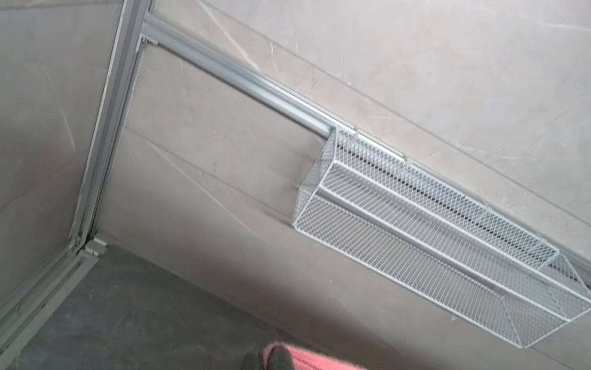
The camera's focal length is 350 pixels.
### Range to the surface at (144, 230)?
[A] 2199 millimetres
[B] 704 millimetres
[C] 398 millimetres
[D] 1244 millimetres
[B]

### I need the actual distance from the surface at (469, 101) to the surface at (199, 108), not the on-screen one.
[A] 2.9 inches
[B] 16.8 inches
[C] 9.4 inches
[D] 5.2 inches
[B]

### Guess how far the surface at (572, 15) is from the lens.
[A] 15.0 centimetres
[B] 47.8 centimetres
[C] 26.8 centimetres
[B]

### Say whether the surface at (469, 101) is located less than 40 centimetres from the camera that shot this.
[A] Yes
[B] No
[B]

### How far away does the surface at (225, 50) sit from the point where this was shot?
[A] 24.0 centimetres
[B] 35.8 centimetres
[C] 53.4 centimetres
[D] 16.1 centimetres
[C]

